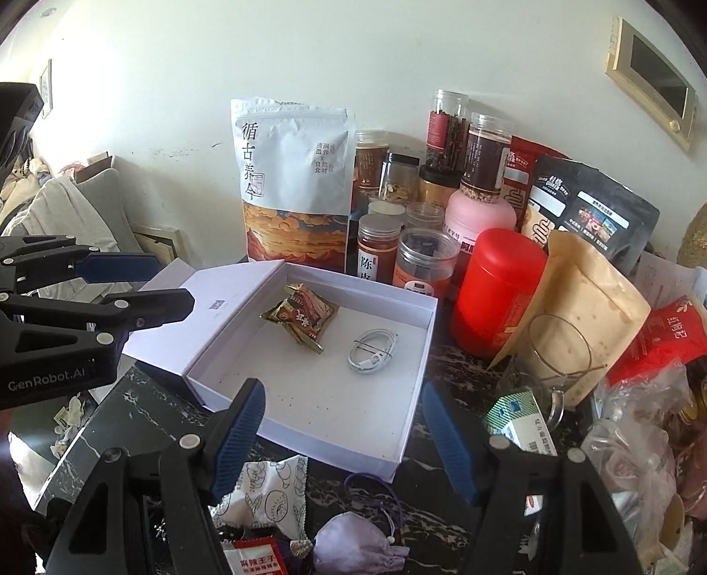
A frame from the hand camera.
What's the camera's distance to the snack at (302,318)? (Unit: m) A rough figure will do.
It's 0.34 metres away.
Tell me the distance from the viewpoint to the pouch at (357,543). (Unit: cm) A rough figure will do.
15 centimetres.
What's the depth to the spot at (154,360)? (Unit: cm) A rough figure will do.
It's 28 centimetres away.
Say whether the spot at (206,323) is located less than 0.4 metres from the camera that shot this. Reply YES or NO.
YES.
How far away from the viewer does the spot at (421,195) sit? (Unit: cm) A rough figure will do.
About 45 centimetres.
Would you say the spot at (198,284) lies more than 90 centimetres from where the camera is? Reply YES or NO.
NO.
